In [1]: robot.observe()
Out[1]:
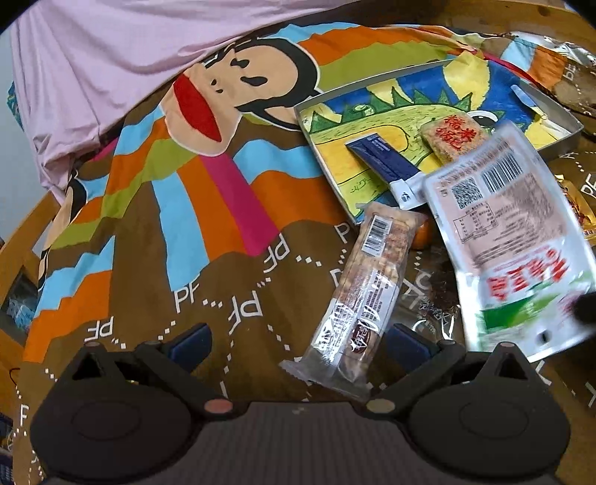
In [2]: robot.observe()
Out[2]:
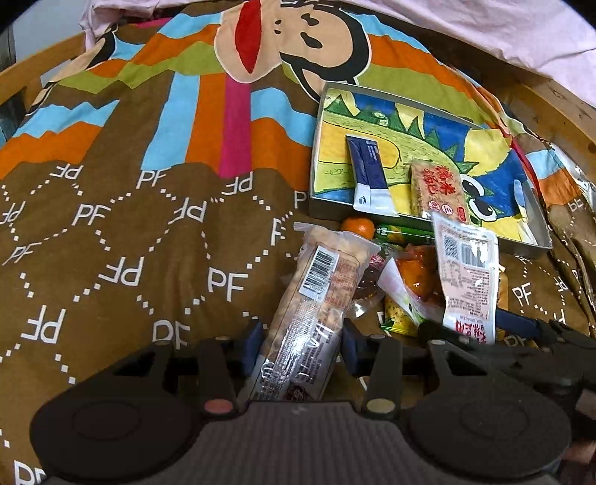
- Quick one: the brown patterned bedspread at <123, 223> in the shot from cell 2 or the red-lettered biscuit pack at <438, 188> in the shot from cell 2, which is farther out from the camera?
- the red-lettered biscuit pack
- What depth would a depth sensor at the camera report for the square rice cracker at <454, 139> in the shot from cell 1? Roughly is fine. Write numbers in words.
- twenty-five centimetres
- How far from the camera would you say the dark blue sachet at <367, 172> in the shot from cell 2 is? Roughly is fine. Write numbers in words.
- twenty-nine centimetres
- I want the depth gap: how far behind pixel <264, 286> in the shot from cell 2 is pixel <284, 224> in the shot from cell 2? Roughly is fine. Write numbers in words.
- four centimetres
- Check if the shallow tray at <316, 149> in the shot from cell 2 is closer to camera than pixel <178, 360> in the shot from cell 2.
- no
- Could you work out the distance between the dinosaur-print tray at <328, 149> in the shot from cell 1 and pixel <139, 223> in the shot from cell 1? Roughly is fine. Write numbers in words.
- twenty-six centimetres
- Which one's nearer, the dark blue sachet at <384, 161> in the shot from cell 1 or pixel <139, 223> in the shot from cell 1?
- the dark blue sachet at <384, 161> in the shot from cell 1
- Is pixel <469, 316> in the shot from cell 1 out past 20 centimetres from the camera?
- no
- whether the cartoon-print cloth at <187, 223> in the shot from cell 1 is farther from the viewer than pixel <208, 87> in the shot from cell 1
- no
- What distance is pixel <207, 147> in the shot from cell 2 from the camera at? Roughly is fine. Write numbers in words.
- twenty-eight centimetres
